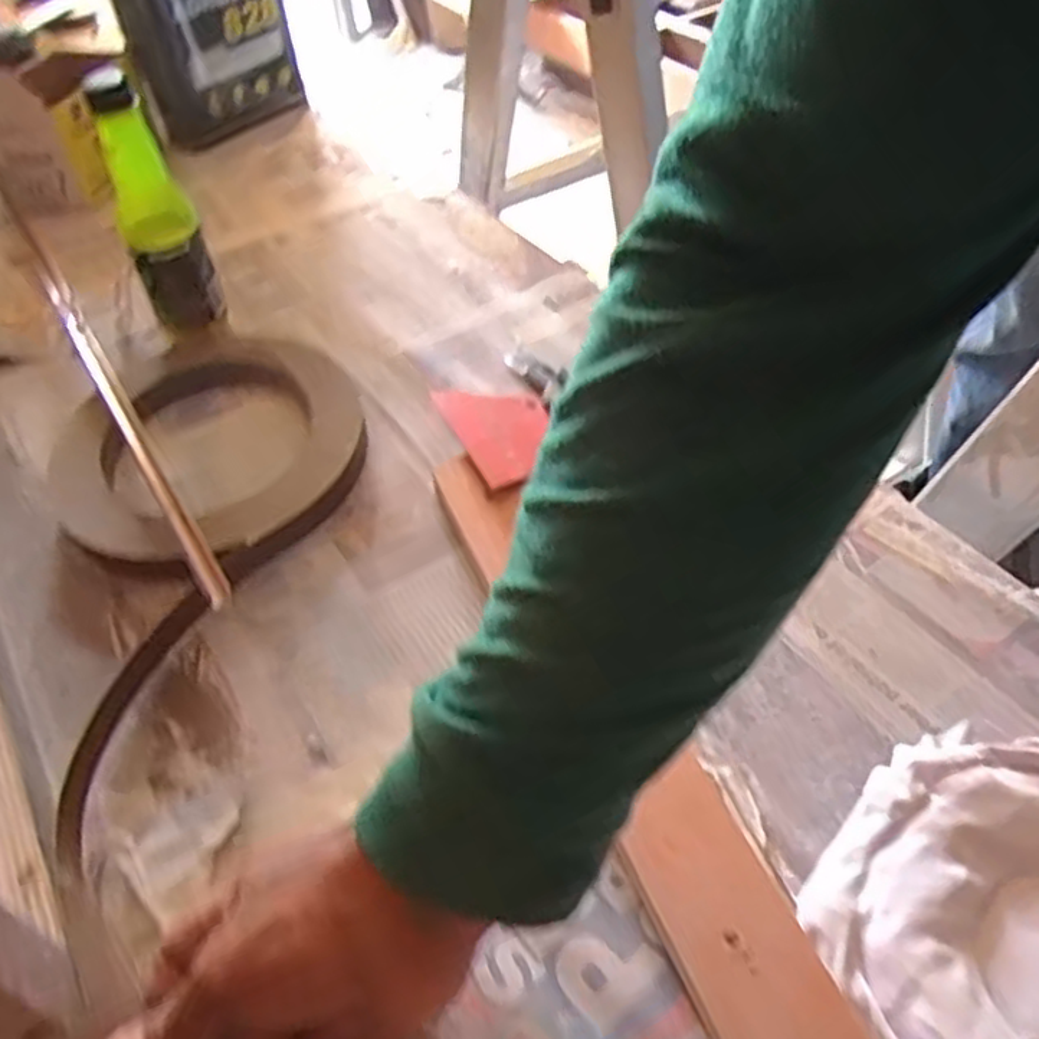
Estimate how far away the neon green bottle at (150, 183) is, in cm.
64.7
